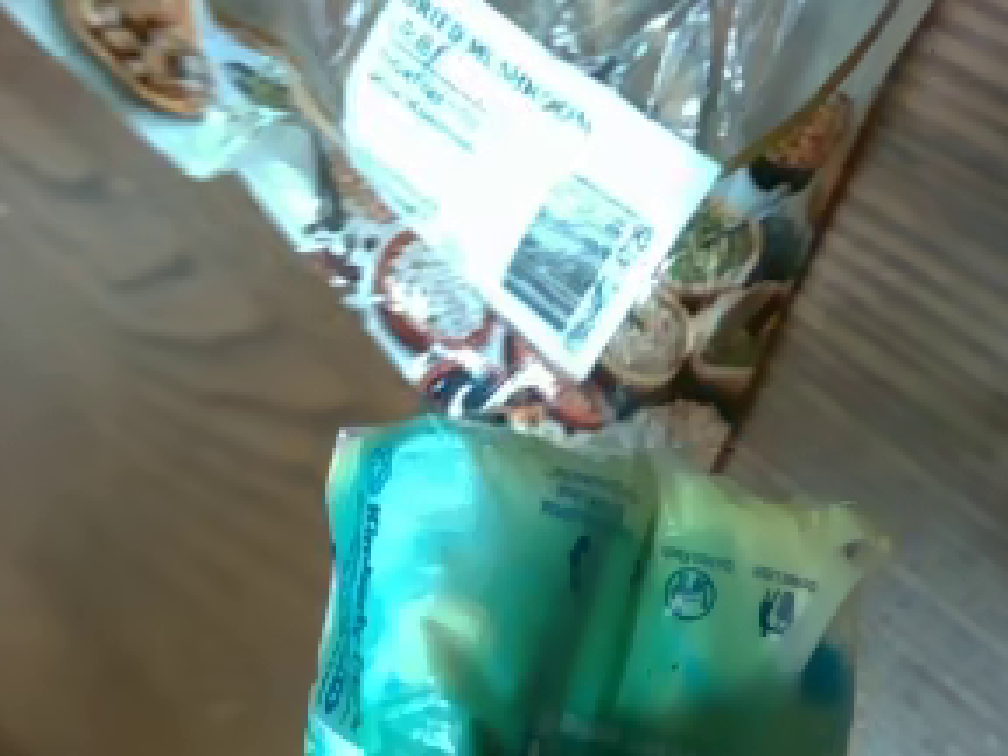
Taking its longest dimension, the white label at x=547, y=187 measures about 5 centimeters.
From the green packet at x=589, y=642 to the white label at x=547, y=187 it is 7 centimeters.
